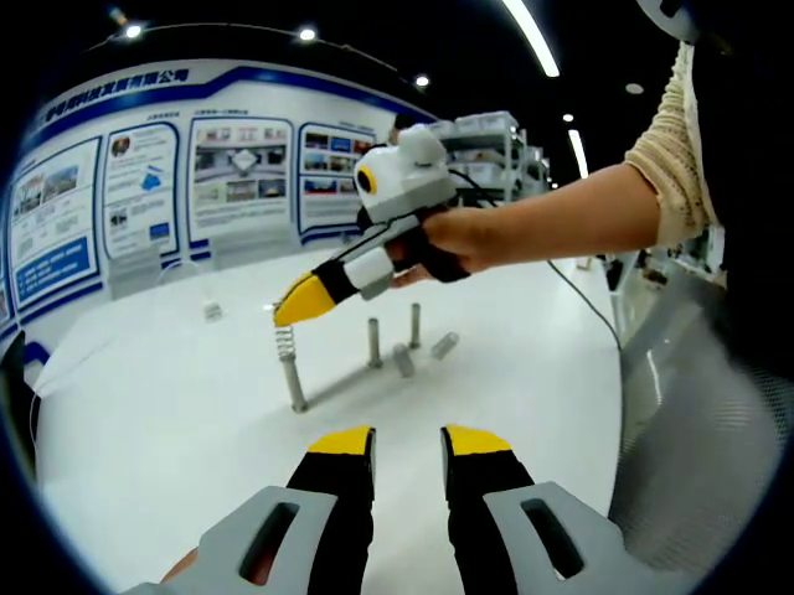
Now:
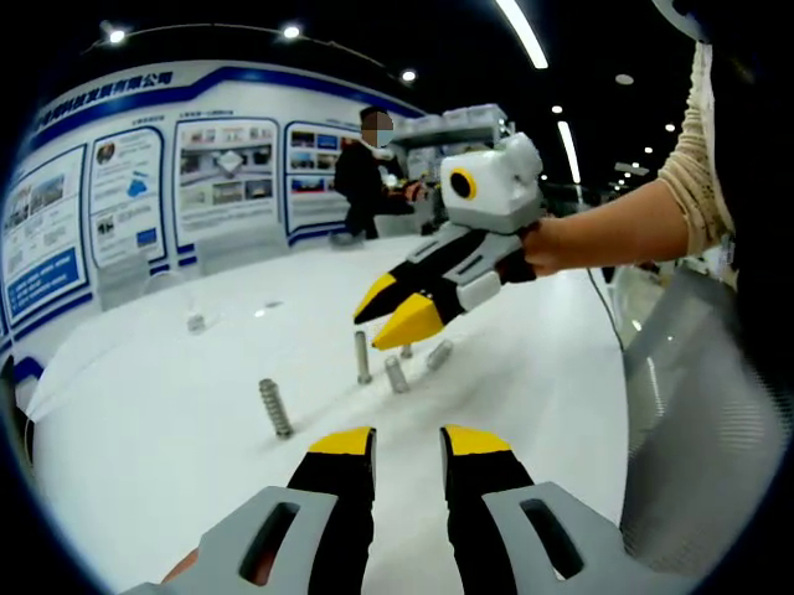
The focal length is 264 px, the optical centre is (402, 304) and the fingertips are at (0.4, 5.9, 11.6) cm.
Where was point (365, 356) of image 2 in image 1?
[376, 342]
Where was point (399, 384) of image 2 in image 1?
[407, 369]
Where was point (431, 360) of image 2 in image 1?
[436, 350]
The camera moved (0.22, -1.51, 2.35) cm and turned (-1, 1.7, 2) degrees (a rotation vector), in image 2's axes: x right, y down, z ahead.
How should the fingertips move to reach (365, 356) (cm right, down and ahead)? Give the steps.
In image 1: (376, 342)
Lens distortion: small
With the camera's turn undone = (376, 342) rotated by (1, -1.7, -2) degrees = (369, 338)
Shift in y = 338 − 356 = -18 px
Pixels from centre = 338 − 304 = 34 px
Depth = (focal length × move down − pixels from centre × move ahead) ÷ shift = (264 × (-1.51) − 34 × 2.35) ÷ (-18) = (-398.64 − 79.9) ÷ (-18) = -478.54 ÷ (-18) = 26.6 cm
Right of the camera ≈ -3.9 cm
Down from the camera ≈ 5.4 cm
Offset = (right, down, depth) − fingertips = (-3.9, 5.4, 26.6) − (0.4, 5.9, 11.6) = (-4.3, -0.5, 15.0) cm
Between the fingers? no
